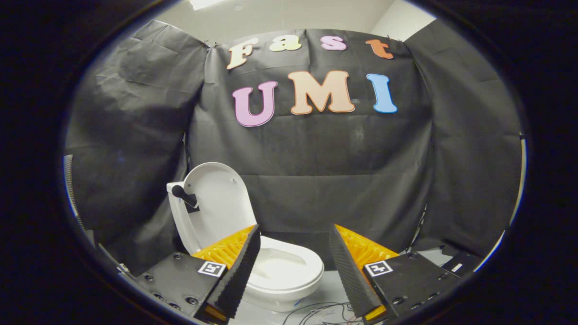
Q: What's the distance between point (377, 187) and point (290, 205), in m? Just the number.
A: 0.472
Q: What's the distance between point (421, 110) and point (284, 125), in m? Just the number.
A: 0.816
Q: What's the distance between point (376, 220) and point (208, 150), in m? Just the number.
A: 1.099
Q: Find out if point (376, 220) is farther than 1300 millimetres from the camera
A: no
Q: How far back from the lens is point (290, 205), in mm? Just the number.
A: 803
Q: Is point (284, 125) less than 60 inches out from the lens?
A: yes
